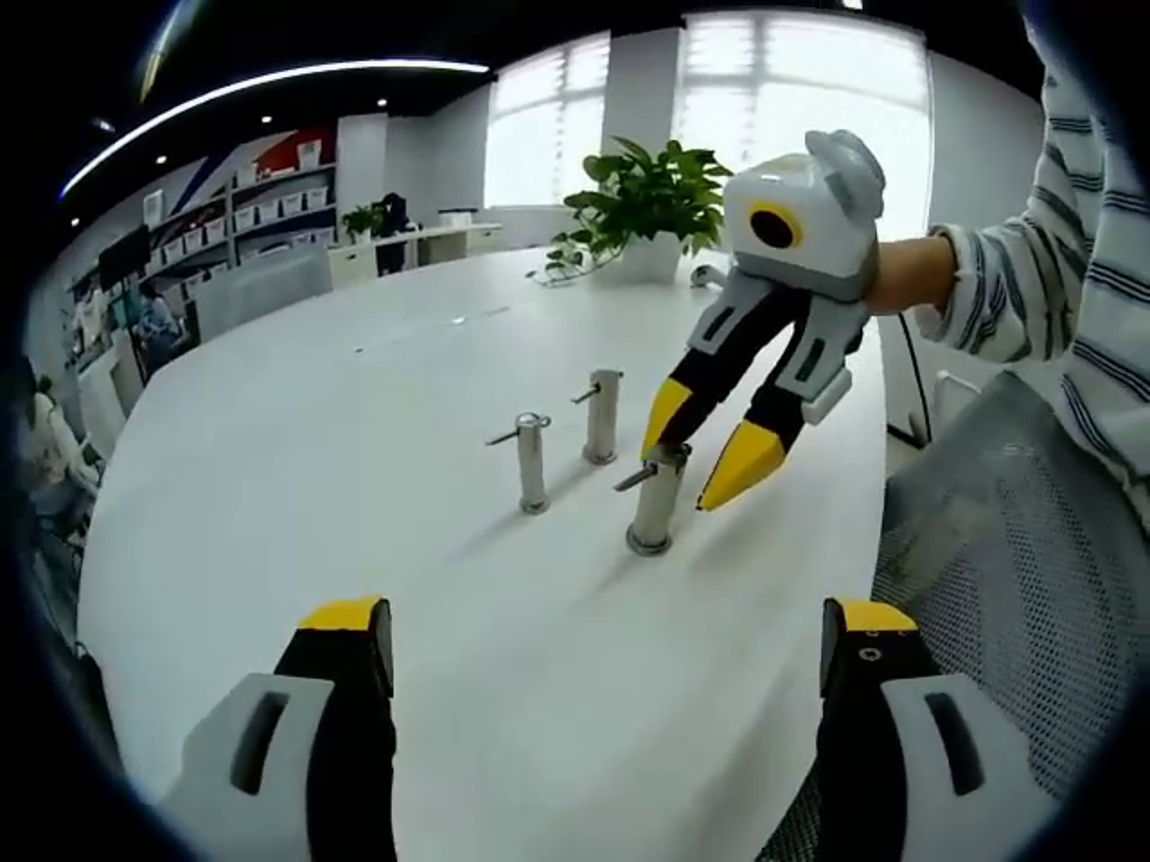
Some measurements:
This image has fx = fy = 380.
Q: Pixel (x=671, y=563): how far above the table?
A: 0.000 m
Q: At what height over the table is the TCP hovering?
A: 0.059 m
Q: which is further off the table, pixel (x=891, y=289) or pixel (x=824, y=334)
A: Pixel (x=891, y=289)
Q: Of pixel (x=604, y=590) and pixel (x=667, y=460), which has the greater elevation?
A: Pixel (x=667, y=460)
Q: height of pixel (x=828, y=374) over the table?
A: 0.116 m
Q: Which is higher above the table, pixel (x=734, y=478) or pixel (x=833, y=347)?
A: Pixel (x=833, y=347)
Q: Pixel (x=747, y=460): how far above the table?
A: 0.076 m
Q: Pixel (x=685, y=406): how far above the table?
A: 0.080 m
